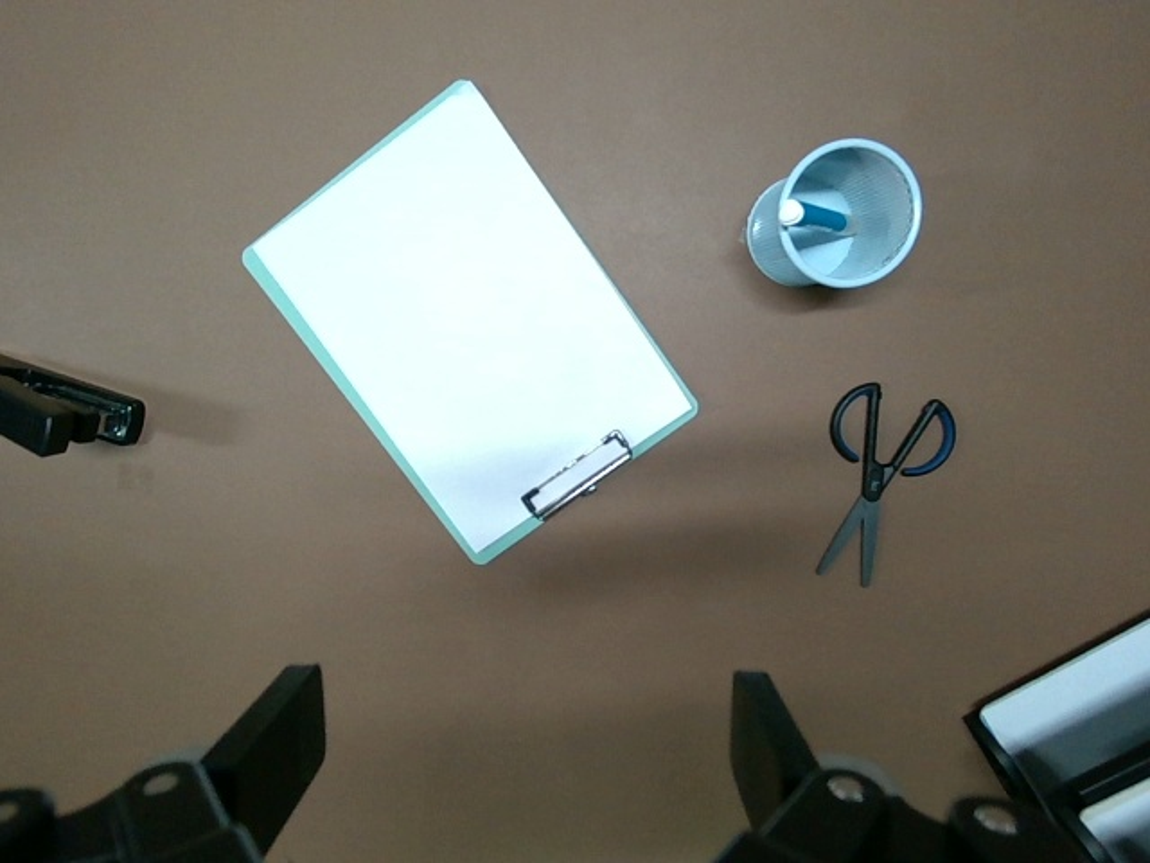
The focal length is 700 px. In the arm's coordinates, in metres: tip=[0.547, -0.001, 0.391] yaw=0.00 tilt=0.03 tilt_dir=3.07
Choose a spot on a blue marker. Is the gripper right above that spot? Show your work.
Blue marker: pixel (813, 218)
Spot straight below the gripper: (575, 454)
Offset right in the picture: about 0.159 m
Offset up in the picture: about 0.164 m
Picture right, in the arm's axes = (cos(yaw), sin(yaw)) = (cos(0.00), sin(0.00)) = (1.000, 0.000)
Picture up, in the arm's axes = (-sin(yaw), cos(yaw)) = (0.000, 1.000)
Move = offset right * picture right + offset up * picture up = 0.159 * (1.000, 0.000) + 0.164 * (0.000, 1.000) = (0.159, 0.164) m
New position = tip + move = (0.547, -0.001) + (0.159, 0.164) = (0.706, 0.163) m
Distance to move = sqrt(0.159^2 + 0.164^2) = 0.228 m
Lined up (within 0.02 m)? 0.228 >= 0.02, so no
